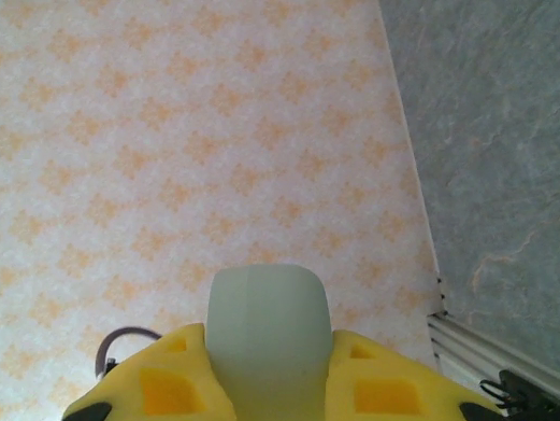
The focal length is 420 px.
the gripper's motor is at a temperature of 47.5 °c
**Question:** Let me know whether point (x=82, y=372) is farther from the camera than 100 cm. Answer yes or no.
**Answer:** No.

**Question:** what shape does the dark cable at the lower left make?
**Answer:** it bends round in a curved hook shape.

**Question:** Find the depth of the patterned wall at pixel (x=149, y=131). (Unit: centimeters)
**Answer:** 72.1

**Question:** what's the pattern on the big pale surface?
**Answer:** small orange flowers

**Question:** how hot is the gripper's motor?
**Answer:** the gripper's motor is at 47.5 °c.

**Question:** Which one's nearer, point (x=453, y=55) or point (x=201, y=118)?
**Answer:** point (x=453, y=55)

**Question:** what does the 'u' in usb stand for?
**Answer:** universal

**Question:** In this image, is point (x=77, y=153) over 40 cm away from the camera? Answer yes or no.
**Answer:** Yes.

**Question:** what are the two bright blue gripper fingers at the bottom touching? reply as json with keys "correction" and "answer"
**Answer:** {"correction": "the gripper fingers are yellow, not blue", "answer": "a smooth grey-green object between them"}

